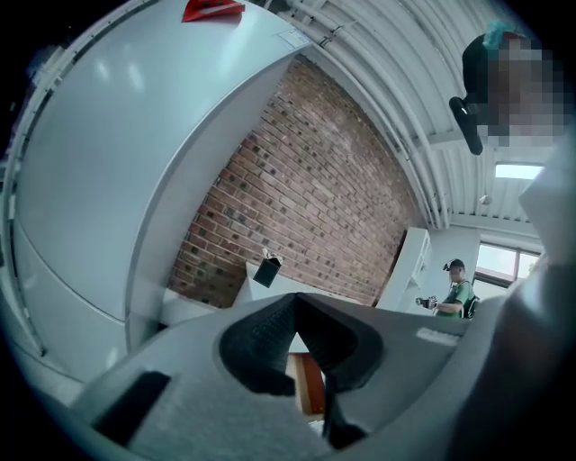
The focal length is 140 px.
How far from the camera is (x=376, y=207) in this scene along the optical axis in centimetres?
123.9

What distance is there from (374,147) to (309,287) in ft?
4.86

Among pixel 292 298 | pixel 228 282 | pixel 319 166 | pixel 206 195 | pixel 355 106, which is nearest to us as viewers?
pixel 292 298

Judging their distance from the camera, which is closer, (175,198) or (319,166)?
(175,198)

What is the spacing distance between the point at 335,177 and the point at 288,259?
2.330 ft

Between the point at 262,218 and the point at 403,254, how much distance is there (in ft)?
5.71

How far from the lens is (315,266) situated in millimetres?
1019

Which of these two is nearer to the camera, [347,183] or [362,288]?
[347,183]

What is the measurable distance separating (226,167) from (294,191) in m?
0.45

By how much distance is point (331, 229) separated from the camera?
3.411 ft

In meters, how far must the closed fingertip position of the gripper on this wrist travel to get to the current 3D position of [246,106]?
0.42

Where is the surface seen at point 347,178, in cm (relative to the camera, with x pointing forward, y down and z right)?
(104.8, -39.0, 47.7)

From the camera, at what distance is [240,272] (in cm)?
80.2

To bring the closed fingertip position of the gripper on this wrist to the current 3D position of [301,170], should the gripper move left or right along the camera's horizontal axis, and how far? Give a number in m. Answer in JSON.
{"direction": "right", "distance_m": 0.072}

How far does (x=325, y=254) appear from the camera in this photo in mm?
1045

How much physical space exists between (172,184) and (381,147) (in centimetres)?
174.9

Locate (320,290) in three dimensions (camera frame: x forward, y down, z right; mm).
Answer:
(1048, 533, 252)

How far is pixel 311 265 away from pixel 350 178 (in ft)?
2.55

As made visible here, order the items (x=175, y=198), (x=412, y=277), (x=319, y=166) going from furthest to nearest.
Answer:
(x=412, y=277)
(x=319, y=166)
(x=175, y=198)

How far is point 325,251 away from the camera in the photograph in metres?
1.04

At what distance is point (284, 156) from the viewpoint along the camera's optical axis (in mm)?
827

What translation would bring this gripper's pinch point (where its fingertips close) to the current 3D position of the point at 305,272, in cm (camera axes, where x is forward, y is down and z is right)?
(88.1, 29.7, 10.8)

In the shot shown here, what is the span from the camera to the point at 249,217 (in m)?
0.79

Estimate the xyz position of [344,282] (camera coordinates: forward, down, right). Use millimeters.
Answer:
(1178, 530, 507)

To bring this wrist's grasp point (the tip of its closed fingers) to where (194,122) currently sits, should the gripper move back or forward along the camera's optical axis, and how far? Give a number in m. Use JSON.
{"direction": "forward", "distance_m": 0.043}

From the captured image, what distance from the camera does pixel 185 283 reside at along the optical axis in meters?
0.67
